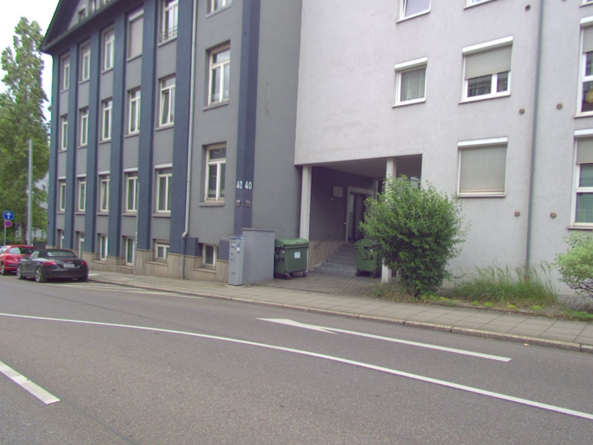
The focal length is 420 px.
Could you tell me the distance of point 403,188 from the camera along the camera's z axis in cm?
1122

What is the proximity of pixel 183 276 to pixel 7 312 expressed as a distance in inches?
323

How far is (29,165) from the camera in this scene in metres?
37.1

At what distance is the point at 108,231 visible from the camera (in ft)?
72.4

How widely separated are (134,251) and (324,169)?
963 centimetres

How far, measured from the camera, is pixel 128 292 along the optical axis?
14.3 metres

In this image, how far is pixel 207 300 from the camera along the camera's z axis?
1232 centimetres

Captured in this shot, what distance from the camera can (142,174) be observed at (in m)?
19.8

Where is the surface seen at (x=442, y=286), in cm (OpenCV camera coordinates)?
(374, 160, 1069)

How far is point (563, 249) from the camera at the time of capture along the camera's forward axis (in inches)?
418

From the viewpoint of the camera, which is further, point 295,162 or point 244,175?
point 295,162

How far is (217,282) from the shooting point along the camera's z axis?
1577cm

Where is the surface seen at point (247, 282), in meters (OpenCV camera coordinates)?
(-1.70, 2.04, 14.73)

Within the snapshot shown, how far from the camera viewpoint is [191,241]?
17175 millimetres

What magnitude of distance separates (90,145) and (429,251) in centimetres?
2060

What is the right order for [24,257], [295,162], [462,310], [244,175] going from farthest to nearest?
1. [24,257]
2. [295,162]
3. [244,175]
4. [462,310]

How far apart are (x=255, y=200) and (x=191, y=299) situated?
4640 mm

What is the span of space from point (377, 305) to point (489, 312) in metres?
2.49

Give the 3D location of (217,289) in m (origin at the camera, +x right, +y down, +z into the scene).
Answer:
(-2.61, 2.16, 14.05)

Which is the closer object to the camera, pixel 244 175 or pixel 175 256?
pixel 244 175

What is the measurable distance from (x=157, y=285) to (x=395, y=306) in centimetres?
935

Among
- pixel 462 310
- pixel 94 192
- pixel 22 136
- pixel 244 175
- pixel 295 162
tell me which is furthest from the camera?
pixel 22 136

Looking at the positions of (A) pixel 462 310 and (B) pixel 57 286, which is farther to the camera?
(B) pixel 57 286
